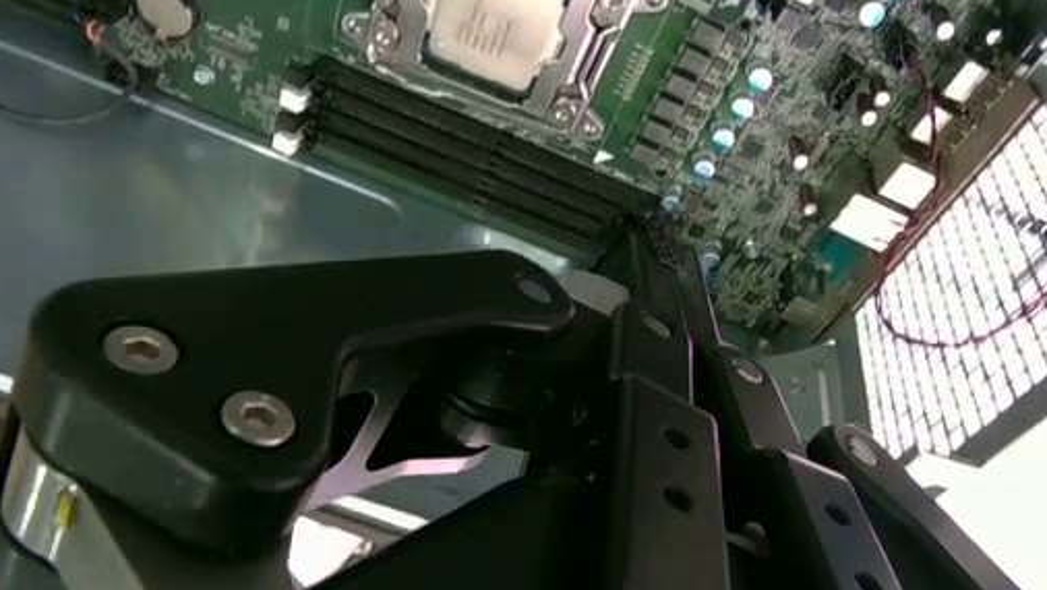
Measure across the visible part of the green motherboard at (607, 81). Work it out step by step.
Real span ≈ 29.8 cm
Edges: (154, 81), (932, 81)
Apparent span = 932 − 154 = 778 px
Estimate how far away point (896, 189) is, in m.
0.286
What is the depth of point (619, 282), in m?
0.145
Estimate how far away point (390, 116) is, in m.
0.322
